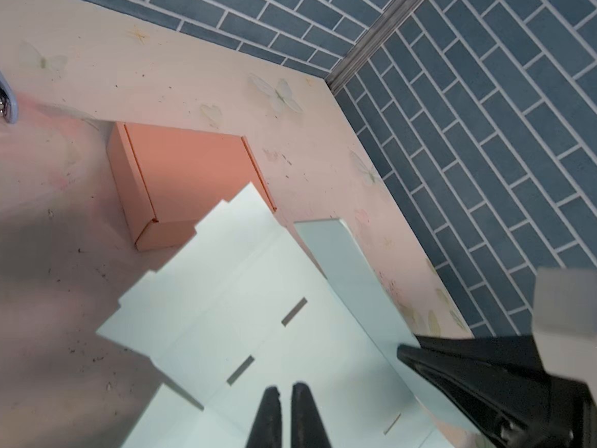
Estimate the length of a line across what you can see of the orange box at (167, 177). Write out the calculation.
Actual span ~ 15.6 cm
Opposite edges: (118, 193), (250, 151)
Span in pixels = sqrt((250 - 118)**2 + (193 - 151)**2) = 139 px
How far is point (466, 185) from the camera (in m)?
0.700
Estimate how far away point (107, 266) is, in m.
0.290
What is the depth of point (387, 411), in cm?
25.8
